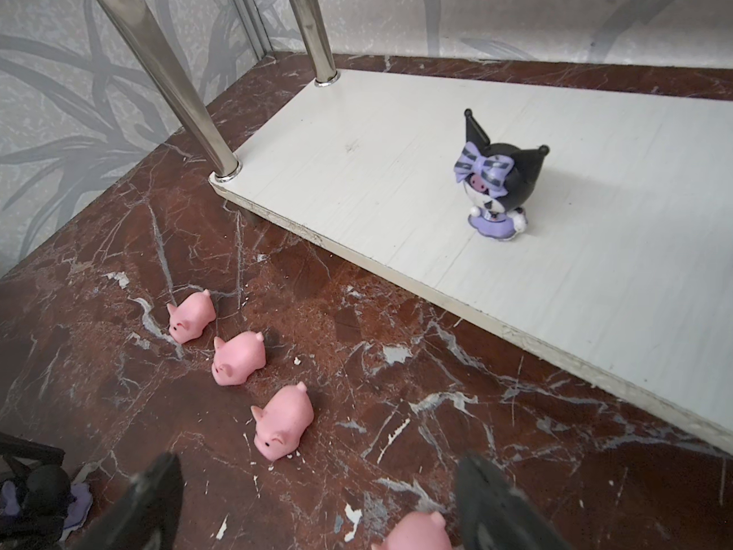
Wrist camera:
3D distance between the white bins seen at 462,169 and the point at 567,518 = Can't see any white bins.
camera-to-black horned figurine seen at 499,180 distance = 20 cm.
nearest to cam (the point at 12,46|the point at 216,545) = The point at 216,545.
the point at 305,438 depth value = 27 cm.
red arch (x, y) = Not found.
